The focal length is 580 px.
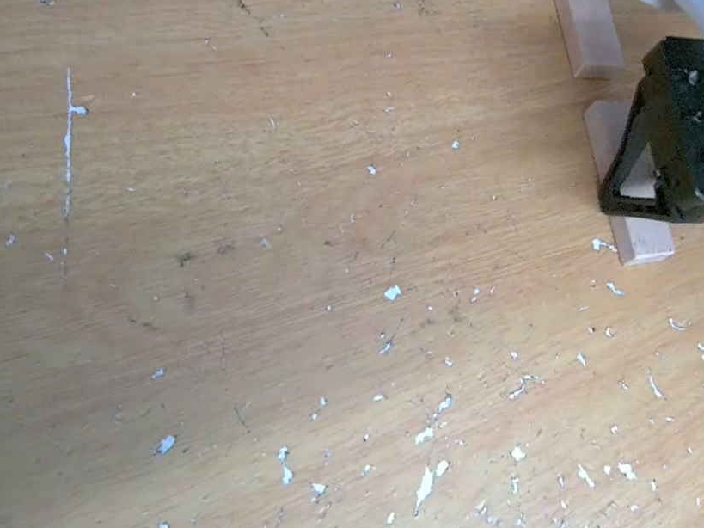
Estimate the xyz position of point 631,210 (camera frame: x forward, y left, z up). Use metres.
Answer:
(0.282, -0.148, 0.027)

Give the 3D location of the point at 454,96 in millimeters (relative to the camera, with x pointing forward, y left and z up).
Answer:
(305, -56, 82)

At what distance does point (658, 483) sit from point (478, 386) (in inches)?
4.28

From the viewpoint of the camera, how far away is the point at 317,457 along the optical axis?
9.64 inches

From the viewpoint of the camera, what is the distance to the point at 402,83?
0.30 m

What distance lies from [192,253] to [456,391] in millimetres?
124

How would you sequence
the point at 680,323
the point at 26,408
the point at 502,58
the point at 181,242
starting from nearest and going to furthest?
the point at 26,408
the point at 181,242
the point at 680,323
the point at 502,58

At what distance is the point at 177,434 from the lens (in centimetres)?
24.1

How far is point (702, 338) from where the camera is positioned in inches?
11.43

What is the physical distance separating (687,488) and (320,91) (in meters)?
0.26

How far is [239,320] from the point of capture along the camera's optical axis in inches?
10.07

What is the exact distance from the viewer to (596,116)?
1.019 ft

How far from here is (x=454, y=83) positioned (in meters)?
0.31

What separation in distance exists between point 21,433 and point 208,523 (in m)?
0.07

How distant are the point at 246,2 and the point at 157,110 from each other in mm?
67

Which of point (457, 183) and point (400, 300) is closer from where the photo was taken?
point (400, 300)

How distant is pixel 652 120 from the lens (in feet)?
0.71

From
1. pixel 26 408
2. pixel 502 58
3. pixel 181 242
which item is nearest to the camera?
pixel 26 408

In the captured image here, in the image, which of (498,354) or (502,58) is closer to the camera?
(498,354)

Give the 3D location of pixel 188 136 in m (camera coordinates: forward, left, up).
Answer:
(0.275, 0.064, 0.050)

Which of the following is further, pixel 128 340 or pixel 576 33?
pixel 576 33

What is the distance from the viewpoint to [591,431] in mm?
266

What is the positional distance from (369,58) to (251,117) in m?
0.07
